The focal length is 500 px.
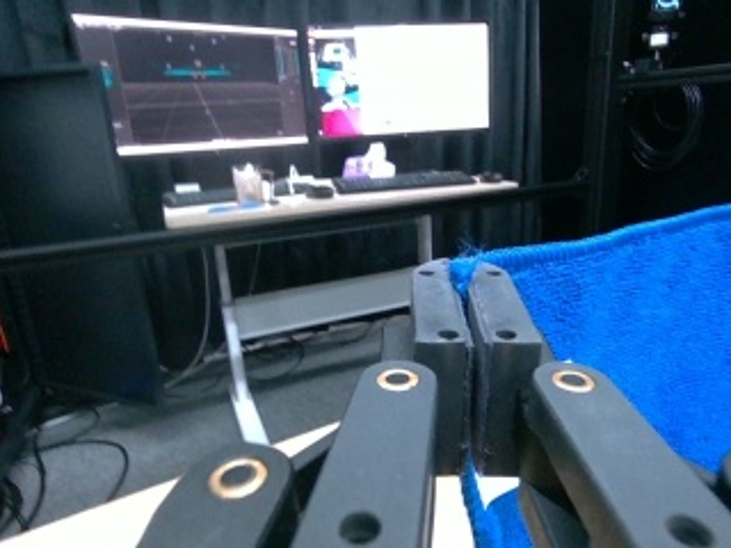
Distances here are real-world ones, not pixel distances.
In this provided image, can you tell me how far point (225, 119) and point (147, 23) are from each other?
30.6 centimetres

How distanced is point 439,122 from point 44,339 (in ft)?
5.00

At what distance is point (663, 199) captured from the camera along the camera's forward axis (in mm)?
1364

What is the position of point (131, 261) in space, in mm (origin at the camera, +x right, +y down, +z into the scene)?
(-643, -35, 1426)

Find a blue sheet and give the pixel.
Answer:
(725,343)

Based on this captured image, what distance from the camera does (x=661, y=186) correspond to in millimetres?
1366

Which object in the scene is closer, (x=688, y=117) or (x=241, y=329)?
(x=688, y=117)

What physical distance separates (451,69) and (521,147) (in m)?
0.95

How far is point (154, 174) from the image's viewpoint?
1830mm

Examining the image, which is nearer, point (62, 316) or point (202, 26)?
point (202, 26)

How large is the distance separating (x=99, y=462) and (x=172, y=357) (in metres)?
0.52

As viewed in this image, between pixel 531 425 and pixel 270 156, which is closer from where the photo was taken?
pixel 531 425

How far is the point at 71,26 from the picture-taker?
51.73 inches

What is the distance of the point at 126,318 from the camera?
1498mm

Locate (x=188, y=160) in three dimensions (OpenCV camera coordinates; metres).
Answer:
(-0.630, -0.406, 1.835)

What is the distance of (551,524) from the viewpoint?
6.4 centimetres

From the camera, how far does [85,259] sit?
965 mm

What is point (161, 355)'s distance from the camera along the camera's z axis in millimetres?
1986
